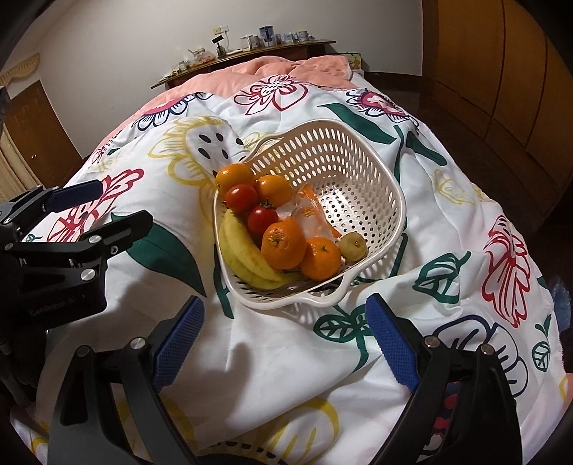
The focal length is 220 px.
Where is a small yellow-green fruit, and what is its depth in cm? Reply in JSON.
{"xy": [353, 247], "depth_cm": 19.4}
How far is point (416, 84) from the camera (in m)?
2.194
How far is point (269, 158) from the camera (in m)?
0.239
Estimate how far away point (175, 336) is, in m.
0.078
